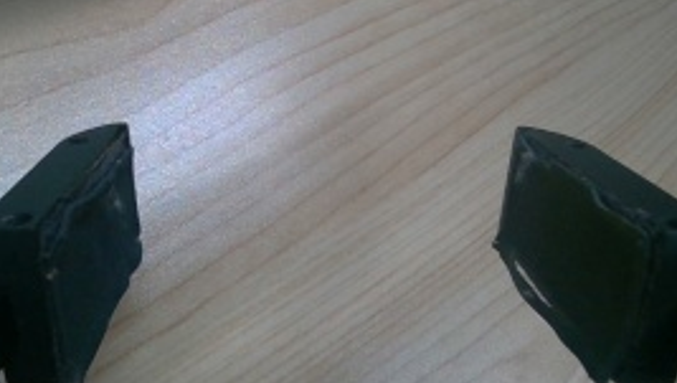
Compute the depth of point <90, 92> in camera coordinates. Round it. 12 cm or so.
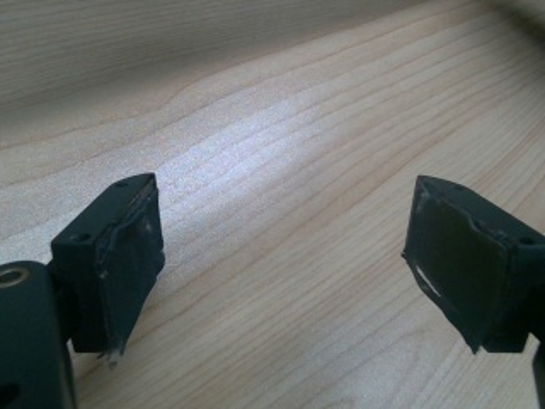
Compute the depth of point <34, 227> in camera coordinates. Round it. 11 cm or so.
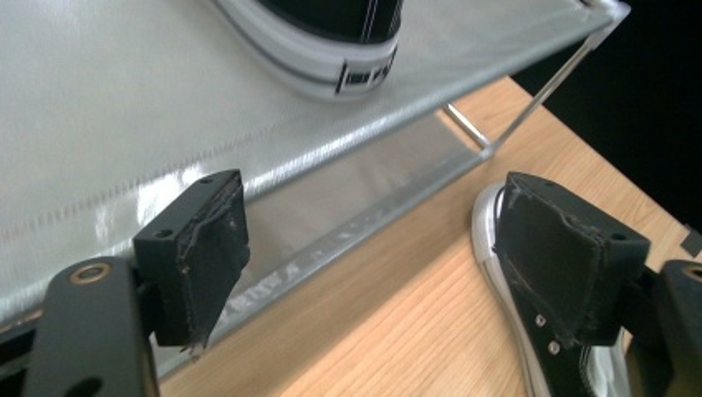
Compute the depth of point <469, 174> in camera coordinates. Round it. 43 cm or so.
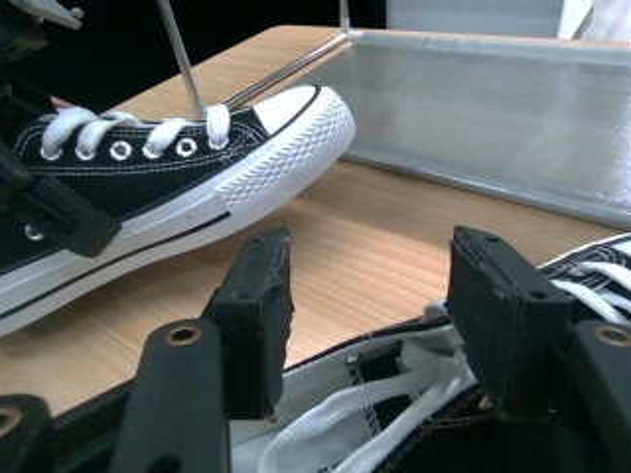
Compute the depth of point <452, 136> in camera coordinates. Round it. 34 cm or so.
